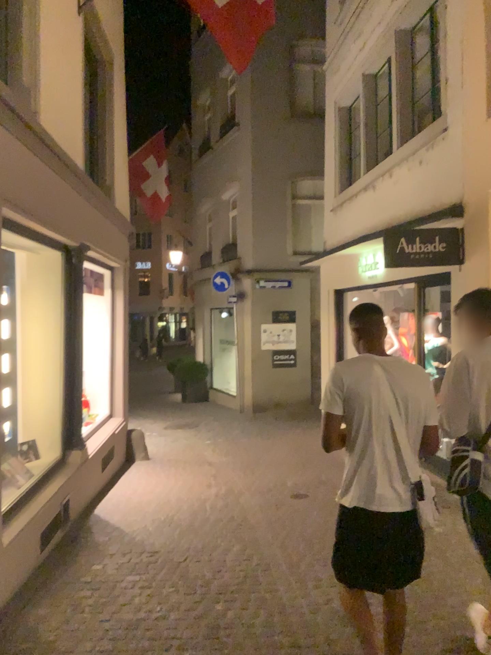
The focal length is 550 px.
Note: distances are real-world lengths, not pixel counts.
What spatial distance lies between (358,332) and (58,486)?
10.6 ft

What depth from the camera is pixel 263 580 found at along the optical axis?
3.71 meters

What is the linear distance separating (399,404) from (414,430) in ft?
0.45

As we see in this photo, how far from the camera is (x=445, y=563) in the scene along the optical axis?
3.86 meters

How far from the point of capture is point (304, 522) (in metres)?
4.90

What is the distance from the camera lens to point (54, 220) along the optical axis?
4.28 m

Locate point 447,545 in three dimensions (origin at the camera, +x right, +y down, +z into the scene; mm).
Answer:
(1540, 1703, 4156)

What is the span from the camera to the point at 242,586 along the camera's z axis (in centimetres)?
363

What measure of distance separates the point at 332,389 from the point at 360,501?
49 cm

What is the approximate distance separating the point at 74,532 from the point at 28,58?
364cm

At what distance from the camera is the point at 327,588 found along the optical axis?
3.65 metres

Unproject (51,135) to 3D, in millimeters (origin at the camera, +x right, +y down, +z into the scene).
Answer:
(-1537, -1468, 4359)

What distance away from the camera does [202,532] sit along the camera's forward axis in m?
4.61

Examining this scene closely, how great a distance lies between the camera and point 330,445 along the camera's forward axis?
235 cm

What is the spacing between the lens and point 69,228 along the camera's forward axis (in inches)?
185

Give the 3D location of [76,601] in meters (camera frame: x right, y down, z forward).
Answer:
(-1.03, 1.73, 3.37)
